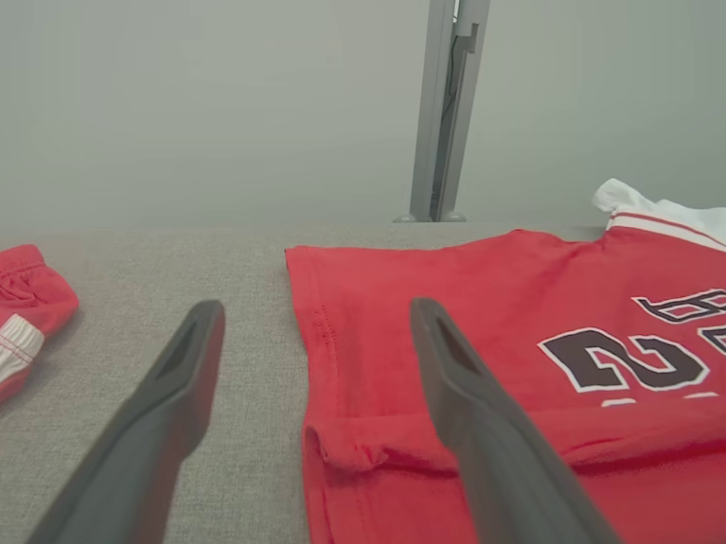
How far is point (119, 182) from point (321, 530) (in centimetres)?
66.2

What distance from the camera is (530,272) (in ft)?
1.04

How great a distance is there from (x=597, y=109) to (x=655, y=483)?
0.60 m

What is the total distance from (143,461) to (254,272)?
0.28 m

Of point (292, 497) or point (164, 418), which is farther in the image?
point (292, 497)

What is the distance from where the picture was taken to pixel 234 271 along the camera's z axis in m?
0.34

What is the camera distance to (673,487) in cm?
18.8

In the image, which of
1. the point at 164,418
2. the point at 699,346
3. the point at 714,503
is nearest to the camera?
the point at 164,418

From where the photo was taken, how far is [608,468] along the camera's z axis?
196mm

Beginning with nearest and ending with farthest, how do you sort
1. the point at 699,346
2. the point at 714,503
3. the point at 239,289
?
the point at 714,503 < the point at 699,346 < the point at 239,289

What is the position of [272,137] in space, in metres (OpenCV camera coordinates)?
(-0.129, -0.190, 0.655)

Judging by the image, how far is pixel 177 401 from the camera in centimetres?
7.4

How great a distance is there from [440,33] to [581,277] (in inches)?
16.39

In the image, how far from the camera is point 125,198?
69.2 cm

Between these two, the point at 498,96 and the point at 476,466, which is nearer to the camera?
the point at 476,466

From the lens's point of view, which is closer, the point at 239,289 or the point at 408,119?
the point at 239,289

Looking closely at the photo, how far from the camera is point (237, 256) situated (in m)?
0.36

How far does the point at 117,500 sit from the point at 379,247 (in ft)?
1.10

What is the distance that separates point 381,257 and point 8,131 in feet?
2.09

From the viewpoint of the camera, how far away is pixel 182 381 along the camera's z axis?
7.6 cm

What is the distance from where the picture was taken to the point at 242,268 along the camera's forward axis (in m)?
0.35

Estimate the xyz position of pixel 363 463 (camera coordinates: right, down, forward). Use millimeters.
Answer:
(0, 73, 176)

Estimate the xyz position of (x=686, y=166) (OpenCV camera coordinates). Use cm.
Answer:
(47.2, -15.3, 70.8)
